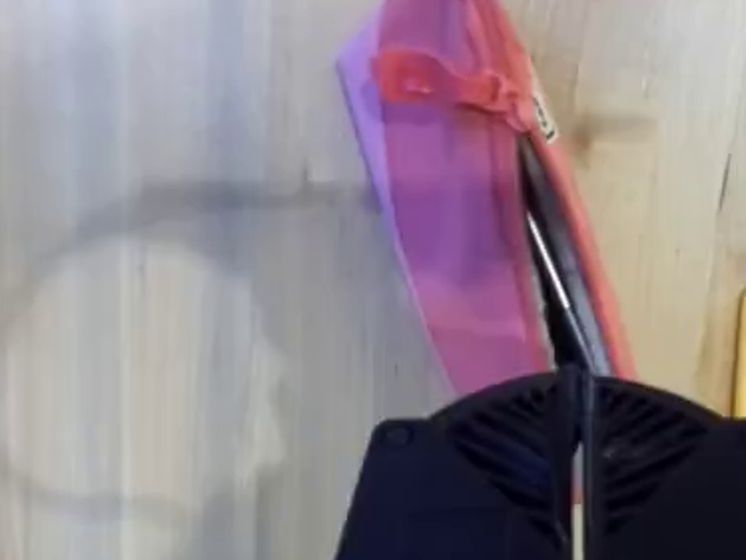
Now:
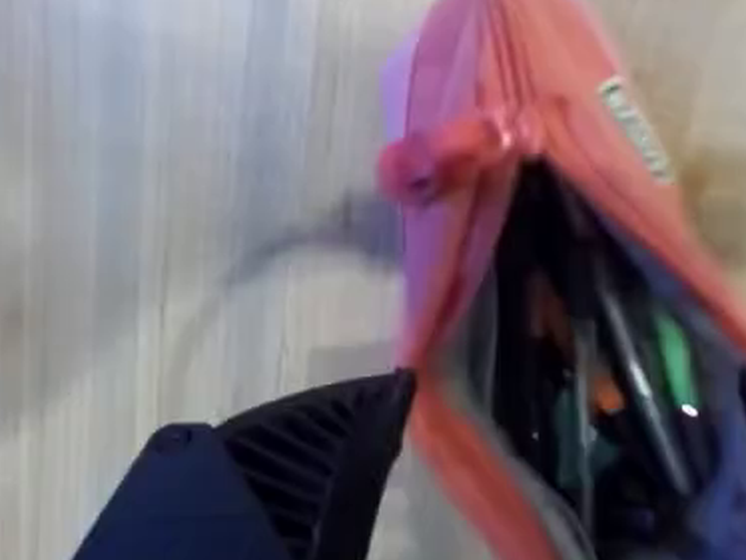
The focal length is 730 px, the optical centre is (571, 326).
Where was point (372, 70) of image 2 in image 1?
[319, 56]
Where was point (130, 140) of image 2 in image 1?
[105, 121]
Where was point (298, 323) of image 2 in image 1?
[267, 274]
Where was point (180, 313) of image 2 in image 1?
[159, 273]
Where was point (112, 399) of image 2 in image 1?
[98, 355]
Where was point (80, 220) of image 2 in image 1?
[60, 195]
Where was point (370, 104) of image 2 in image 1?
[319, 84]
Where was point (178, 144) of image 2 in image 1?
[150, 123]
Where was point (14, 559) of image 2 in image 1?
[8, 514]
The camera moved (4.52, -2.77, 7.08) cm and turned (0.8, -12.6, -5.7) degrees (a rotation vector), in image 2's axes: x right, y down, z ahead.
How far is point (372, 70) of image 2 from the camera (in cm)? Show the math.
In image 1: (319, 56)
Lens distortion: small
Without the rotation = (319, 56) rotated by (-0.8, 12.6, 5.7) degrees = (515, 65)
Shift in x = 515 - 372 = 143 px
Pixels from centre = 515 - 571 = -56 px
Depth = (focal length * move right - pixels from centre * move ahead) / shift = (730 * 4.52 - (-56) * 7.08) / 143 = (3299.6 - (-396.48)) / 143 = 3696.08 / 143 = 25.8 cm
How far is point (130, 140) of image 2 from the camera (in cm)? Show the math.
In image 1: (105, 121)
Lens distortion: small
Without the rotation = (105, 121) rotated by (-0.8, 12.6, 5.7) degrees = (326, 119)
Shift in x = 326 - 130 = 196 px
Pixels from centre = 326 - 571 = -245 px
Depth = (focal length * move right - pixels from centre * move ahead) / shift = (730 * 4.52 - (-245) * 7.08) / 196 = (3299.6 - (-1734.6)) / 196 = 5034.2 / 196 = 25.7 cm
